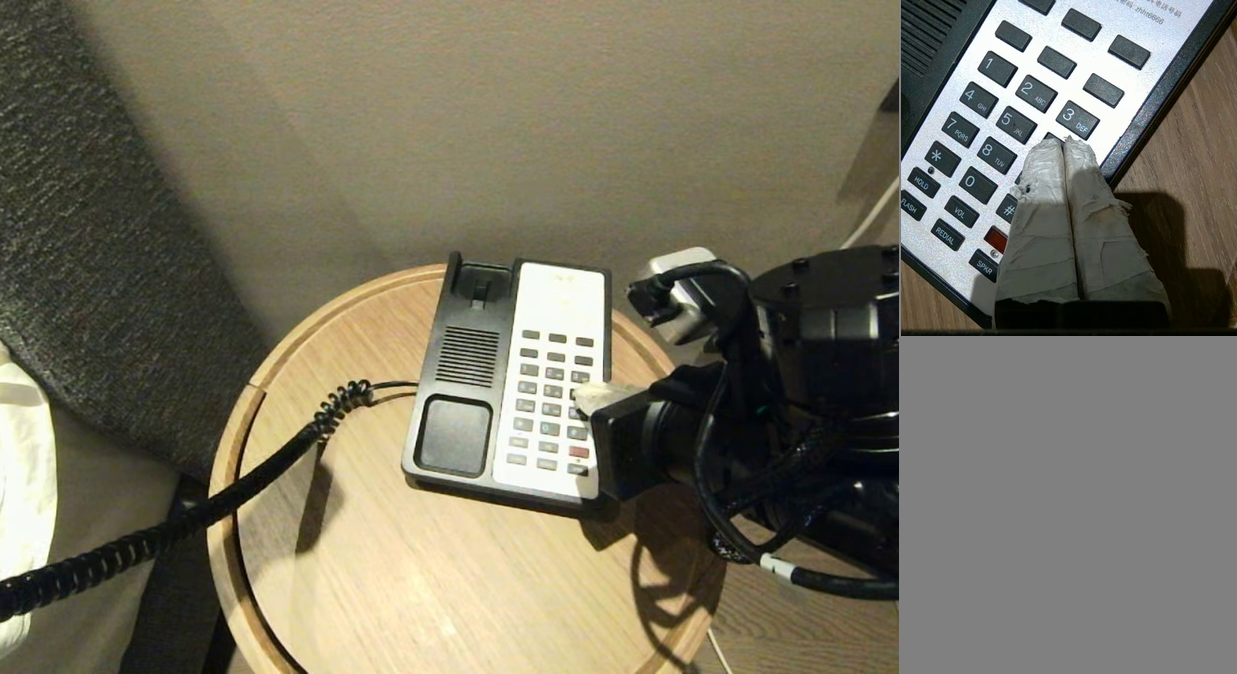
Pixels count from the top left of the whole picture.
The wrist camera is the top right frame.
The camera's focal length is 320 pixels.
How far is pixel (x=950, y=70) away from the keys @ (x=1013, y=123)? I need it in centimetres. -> 3.6
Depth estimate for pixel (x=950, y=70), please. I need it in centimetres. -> 13.0
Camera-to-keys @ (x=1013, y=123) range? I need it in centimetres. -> 12.6
